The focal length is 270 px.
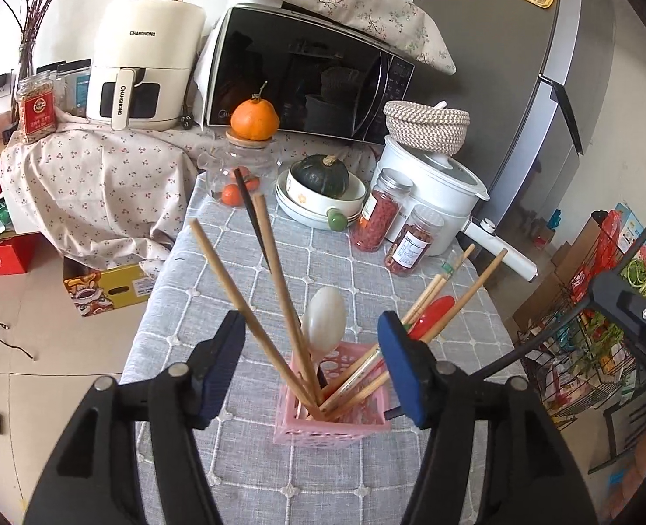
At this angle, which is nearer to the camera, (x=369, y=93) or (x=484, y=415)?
(x=484, y=415)

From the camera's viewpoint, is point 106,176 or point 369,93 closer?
point 106,176

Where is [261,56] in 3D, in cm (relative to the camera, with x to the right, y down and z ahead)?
(-10.7, -37.3, 37.4)

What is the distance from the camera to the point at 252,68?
0.385m

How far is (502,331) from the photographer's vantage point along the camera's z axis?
0.428m

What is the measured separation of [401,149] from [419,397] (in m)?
0.454

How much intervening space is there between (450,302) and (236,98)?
481 millimetres

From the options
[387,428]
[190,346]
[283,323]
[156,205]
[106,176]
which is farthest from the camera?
[156,205]

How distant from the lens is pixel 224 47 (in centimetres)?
33.1

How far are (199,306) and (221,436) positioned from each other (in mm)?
158

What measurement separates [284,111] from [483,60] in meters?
0.574

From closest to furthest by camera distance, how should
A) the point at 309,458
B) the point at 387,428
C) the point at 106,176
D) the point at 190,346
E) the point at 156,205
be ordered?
the point at 387,428
the point at 309,458
the point at 190,346
the point at 106,176
the point at 156,205

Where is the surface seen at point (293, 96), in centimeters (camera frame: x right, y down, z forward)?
(-5.8, -33.5, 47.0)

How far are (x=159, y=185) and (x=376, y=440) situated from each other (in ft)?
1.848

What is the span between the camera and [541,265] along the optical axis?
5.667 ft

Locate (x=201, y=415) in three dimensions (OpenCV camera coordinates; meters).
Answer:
(-0.034, 0.044, 0.062)

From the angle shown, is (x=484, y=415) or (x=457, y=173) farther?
(x=457, y=173)

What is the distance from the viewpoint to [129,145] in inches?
15.04

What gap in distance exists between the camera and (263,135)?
39.2 cm

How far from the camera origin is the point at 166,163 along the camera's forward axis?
429mm

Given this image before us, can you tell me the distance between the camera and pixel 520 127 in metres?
0.463

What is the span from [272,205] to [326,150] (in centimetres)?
23.9

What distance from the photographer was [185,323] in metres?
0.275
